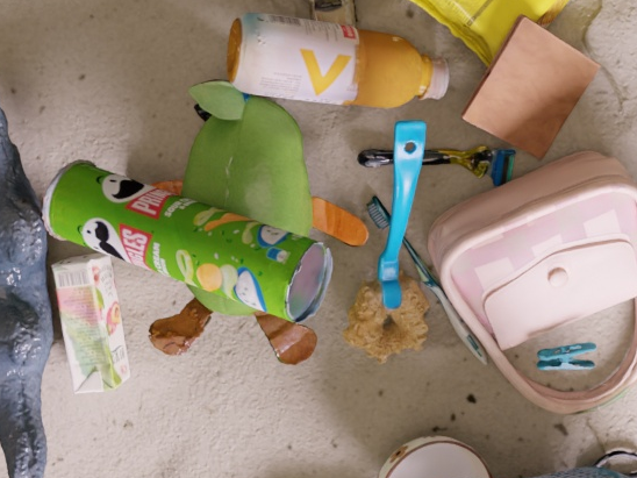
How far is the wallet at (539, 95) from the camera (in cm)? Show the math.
Edge pixels: (560, 39), (500, 140)
Real span across the line of sight ≈ 10.2 cm
Span in pixels = √((560 - 500)² + (140 - 39)²) = 117 px
Focal length ≈ 1070 px
Distance from the camera = focal length · real span / span in pixels = 1070 · 10.2 / 117 = 93.3 cm
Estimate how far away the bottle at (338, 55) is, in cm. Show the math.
Edge pixels: (227, 49), (449, 78)
Real span across the line of sight ≈ 19.3 cm
Span in pixels = √((449 - 227)² + (78 - 49)²) = 224 px
Distance from the camera = focal length · real span / span in pixels = 1070 · 19.3 / 224 = 92.2 cm
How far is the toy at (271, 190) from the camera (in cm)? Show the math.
Edge pixels: (278, 103), (280, 361)
Real span across the line of sight ≈ 22.8 cm
Span in pixels = √((280 - 278)² + (361 - 103)²) = 258 px
Distance from the camera = focal length · real span / span in pixels = 1070 · 22.8 / 258 = 94.6 cm
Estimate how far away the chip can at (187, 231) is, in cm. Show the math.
Edge pixels: (45, 194), (326, 292)
Real span across the line of sight ≈ 24.4 cm
Span in pixels = √((326 - 45)² + (292 - 194)²) = 298 px
Distance from the camera = focal length · real span / span in pixels = 1070 · 24.4 / 298 = 87.6 cm
